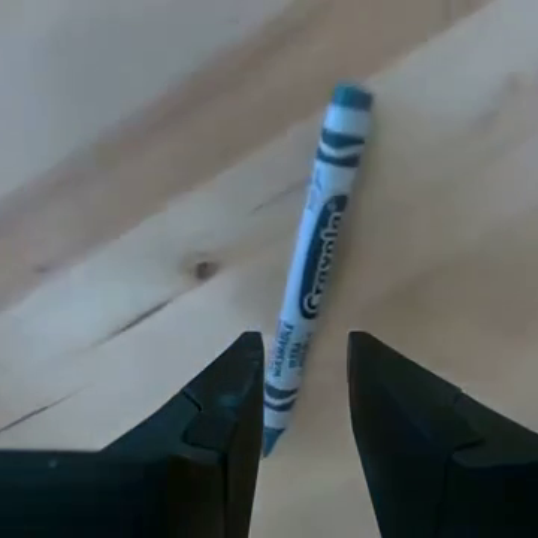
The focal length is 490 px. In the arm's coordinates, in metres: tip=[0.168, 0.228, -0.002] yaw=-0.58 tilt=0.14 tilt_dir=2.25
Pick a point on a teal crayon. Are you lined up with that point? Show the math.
Teal crayon: at (317, 256)
Where the gripper would land: (311, 349)
Gap right in the picture ≈ 0.000 m
Gap up in the picture ≈ 0.023 m
Picture right, in the arm's axes = (cos(yaw), sin(yaw)) = (cos(-0.58), sin(-0.58)) = (0.836, -0.548)
Picture up, in the arm's axes = (-sin(yaw), cos(yaw)) = (0.548, 0.836)
Move = gap right · picture right + gap up · picture up = 0.000 · (0.836, -0.548) + 0.023 · (0.548, 0.836) = (0.013, 0.019) m
Target = tip + move = (0.168, 0.228) + (0.013, 0.019) = (0.181, 0.247) m
Length of the move = √(0.013² + 0.019²) = 0.023 m
Lined up (within 0.02 m)? 0.023 ≥ 0.02, so no
